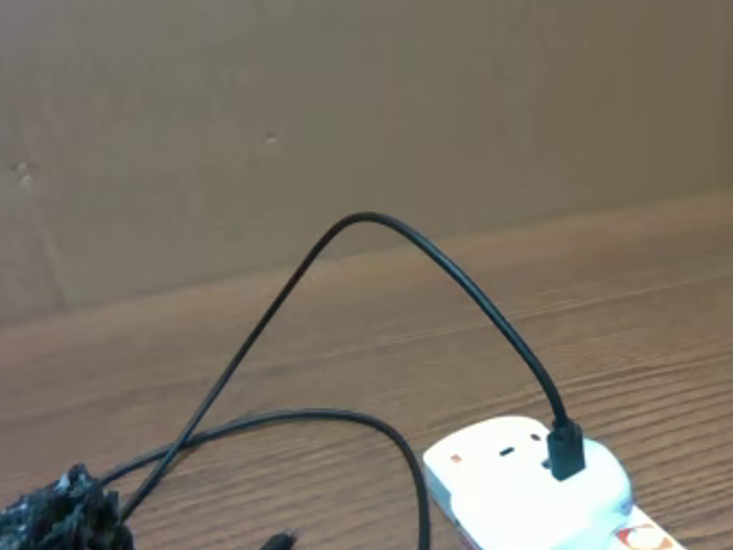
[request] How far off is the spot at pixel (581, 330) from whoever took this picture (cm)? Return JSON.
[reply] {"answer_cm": 46.5}
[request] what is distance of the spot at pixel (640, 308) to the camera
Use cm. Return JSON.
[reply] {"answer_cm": 47.8}
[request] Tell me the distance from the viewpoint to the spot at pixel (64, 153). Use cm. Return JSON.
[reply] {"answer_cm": 59.1}
